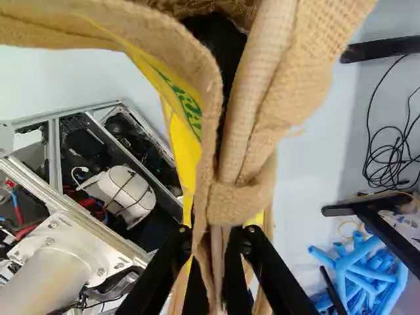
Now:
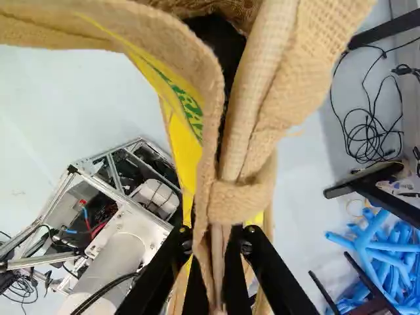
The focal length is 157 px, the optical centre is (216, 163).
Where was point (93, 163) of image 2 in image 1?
[19, 131]
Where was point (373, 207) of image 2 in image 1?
[365, 232]
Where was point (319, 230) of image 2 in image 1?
[305, 244]
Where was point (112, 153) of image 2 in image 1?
[61, 118]
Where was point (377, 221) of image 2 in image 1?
[366, 248]
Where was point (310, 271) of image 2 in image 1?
hidden
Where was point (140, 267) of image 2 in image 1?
[80, 296]
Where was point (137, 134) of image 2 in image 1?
[118, 95]
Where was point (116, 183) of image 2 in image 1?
[52, 173]
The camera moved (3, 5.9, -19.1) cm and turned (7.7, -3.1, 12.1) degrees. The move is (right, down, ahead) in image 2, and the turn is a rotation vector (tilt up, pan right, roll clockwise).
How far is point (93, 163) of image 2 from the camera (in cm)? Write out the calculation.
In image 1: (19, 131)
Lens distortion: too large to triangulate
Depth ~ 49.5 cm
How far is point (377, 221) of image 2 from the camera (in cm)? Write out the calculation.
In image 1: (366, 248)
Lens distortion: too large to triangulate
Depth ~ 112.3 cm
